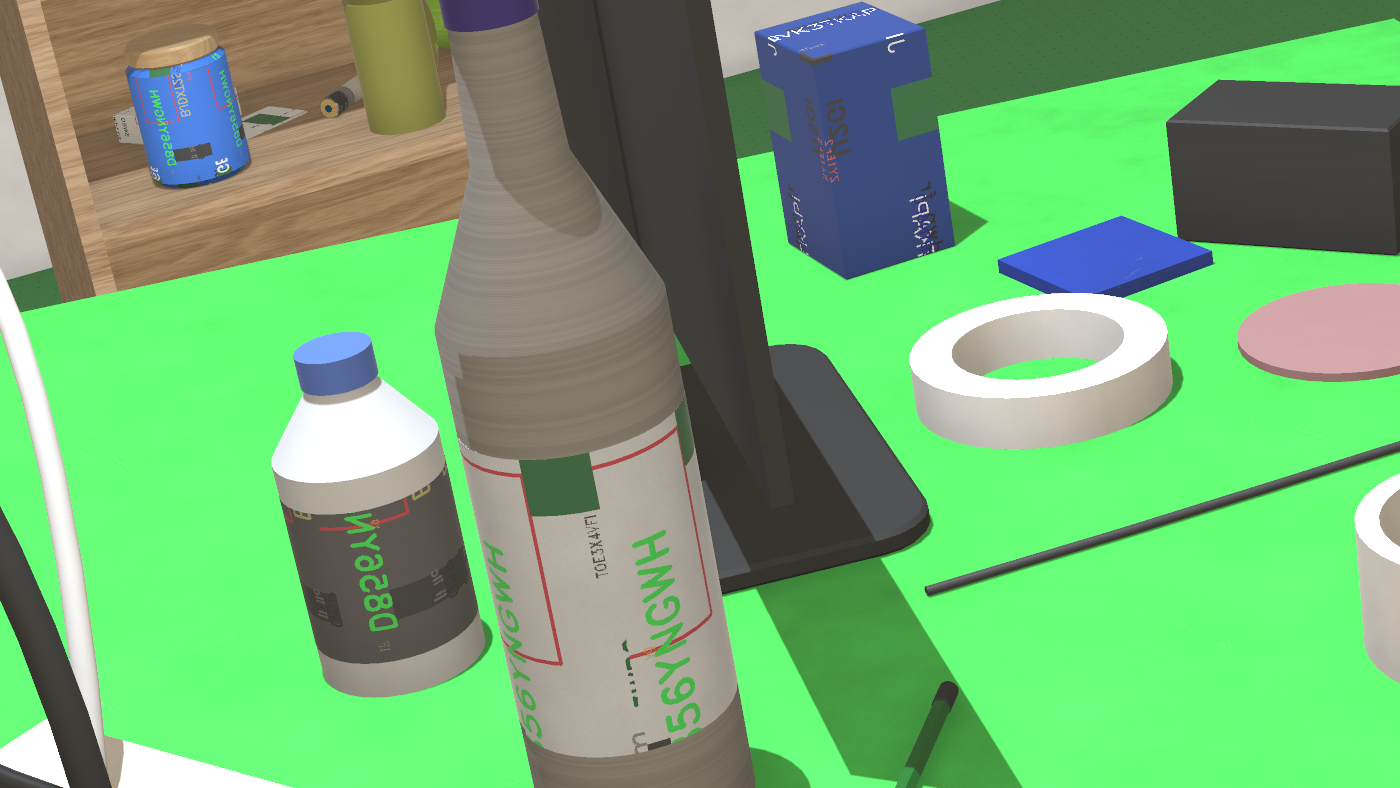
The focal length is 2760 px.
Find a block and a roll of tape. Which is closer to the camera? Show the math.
Block: at (1289, 166), depth ≈ 130.8 cm
Roll of tape: at (1047, 401), depth ≈ 116.1 cm
Comparison: 116.1 < 130.8
Closer to the camera: roll of tape
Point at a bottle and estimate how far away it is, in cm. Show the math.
Position in the image: (374, 527)
Edge pixels: (328, 335), (414, 691)
Size in pixels = √((414 − 328)² + (691 − 335)²) = 366 px
Physical size ≈ 14.1 cm
Depth = focal length × physical size ÷ size in pixels = 2760 × 14.1 ÷ 366 = 106.3 cm
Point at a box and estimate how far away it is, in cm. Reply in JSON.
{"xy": [856, 138], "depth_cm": 136.2}
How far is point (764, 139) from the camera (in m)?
4.154
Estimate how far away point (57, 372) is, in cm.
145.0
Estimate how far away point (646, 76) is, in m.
0.985
